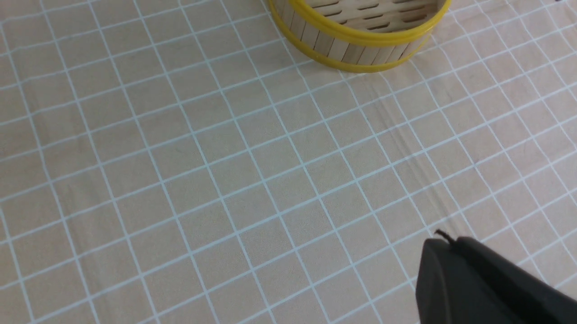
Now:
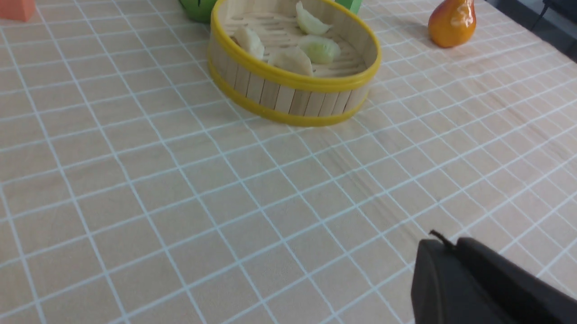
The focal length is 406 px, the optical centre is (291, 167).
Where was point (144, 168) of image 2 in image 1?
[205, 119]
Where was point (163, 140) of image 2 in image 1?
[221, 88]
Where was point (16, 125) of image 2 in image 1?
[96, 70]
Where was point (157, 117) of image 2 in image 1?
[216, 61]
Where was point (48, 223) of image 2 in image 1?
[130, 171]
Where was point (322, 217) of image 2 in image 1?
[357, 175]
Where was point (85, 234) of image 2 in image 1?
[159, 181]
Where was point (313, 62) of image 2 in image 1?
out of view
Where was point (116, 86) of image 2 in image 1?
[179, 24]
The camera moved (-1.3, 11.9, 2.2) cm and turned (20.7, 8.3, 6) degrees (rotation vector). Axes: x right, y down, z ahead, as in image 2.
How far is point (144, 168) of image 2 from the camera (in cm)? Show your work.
Match in image 1: (205, 119)
Lens distortion: small
Corrected for the turn = (205, 119) rotated by (-20.7, -8.3, -6) degrees = (140, 283)
Parallax in y = 283 - 168 = 115 px
Pixels from centre = 283 - 167 = 116 px
Depth = (focal length * move down - pixels from centre * move ahead) / parallax = (406 * 11.9 - 116 * 2.2) / 115 = (4831.4 - 255.2) / 115 = 4576.2 / 115 = 39.8 cm
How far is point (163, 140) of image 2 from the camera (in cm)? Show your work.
Match in image 1: (221, 88)
Lens distortion: small
Corrected for the turn = (221, 88) rotated by (-20.7, -8.3, -6) degrees = (158, 247)
Parallax in y = 247 - 140 = 107 px
Pixels from centre = 247 - 167 = 80 px
Depth = (focal length * move down - pixels from centre * move ahead) / parallax = (406 * 11.9 - 80 * 2.2) / 107 = (4831.4 - 176) / 107 = 4655.4 / 107 = 43.5 cm
